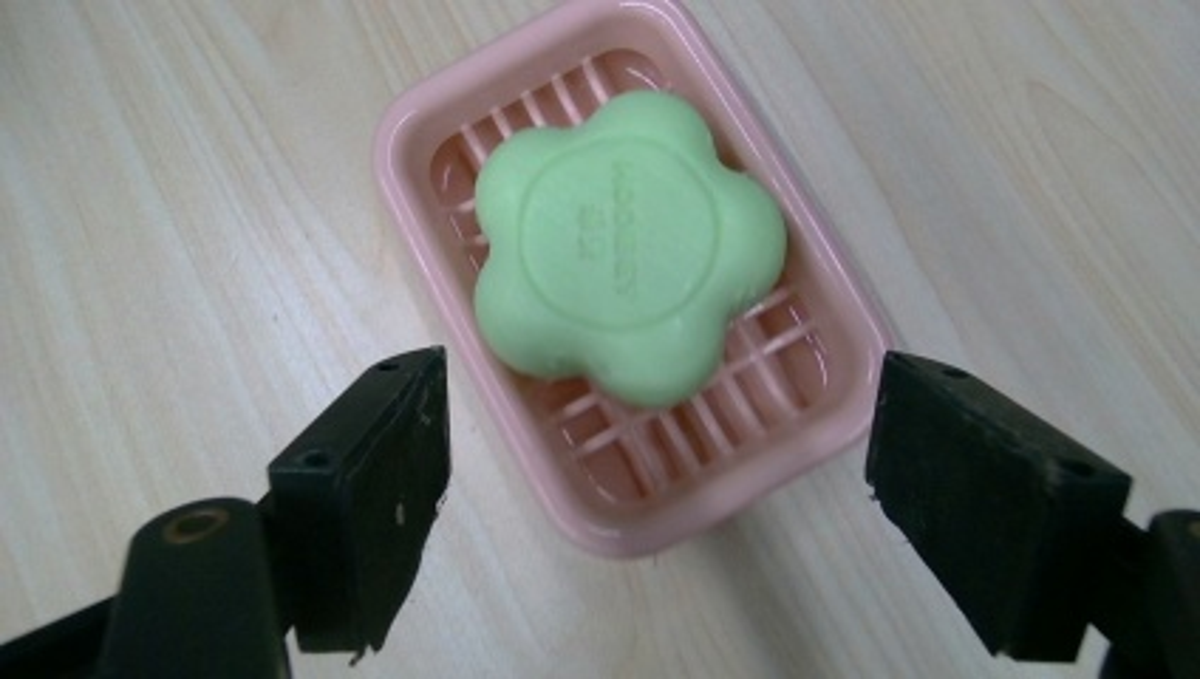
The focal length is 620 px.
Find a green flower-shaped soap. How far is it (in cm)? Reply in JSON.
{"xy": [629, 247], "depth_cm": 11.9}
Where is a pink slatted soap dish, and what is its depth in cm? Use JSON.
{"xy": [425, 134], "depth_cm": 15.0}
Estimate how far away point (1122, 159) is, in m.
0.16
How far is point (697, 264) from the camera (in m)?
0.12
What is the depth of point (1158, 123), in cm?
16.2
